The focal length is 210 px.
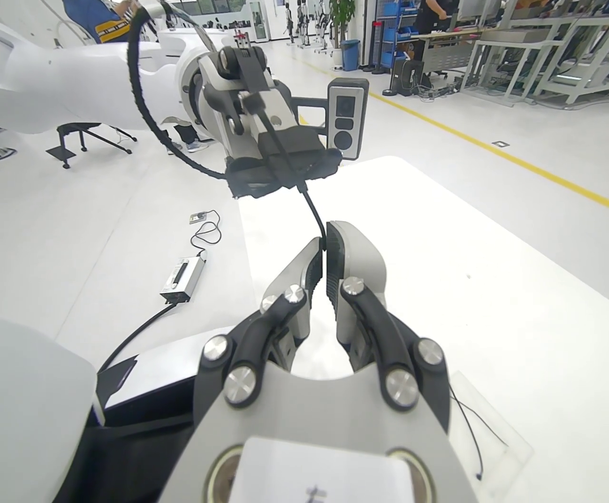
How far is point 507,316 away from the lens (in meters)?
0.364

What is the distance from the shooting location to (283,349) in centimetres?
7.9

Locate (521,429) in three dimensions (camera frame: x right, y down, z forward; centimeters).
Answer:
(25.4, 24.8, 27.0)

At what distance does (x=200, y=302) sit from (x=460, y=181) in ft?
6.939

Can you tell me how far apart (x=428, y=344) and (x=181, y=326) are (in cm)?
133.9

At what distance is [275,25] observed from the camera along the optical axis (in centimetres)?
595.7

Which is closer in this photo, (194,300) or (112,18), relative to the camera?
(194,300)

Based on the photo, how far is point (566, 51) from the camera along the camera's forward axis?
2576 millimetres

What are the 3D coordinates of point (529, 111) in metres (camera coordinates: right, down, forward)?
(2.524, -1.507, 2.585)

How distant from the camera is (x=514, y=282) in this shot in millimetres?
408

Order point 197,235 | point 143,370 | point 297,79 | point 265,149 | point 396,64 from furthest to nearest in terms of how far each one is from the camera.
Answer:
point 297,79, point 396,64, point 197,235, point 143,370, point 265,149

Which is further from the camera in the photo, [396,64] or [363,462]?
[396,64]

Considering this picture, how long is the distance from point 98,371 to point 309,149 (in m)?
1.480

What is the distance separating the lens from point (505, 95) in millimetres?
2868

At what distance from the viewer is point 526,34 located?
2.456 meters

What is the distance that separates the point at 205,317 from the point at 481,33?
15.065 ft

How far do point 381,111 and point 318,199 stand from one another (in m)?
3.096

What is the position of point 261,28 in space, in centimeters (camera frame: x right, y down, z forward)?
(-171.3, -577.1, 592.0)

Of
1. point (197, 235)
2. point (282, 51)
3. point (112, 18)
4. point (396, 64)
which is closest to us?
point (197, 235)

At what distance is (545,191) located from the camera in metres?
1.590

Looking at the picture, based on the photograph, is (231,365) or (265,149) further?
(265,149)

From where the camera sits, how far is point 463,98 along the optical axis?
10.271 feet

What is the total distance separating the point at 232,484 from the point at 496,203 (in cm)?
201.0
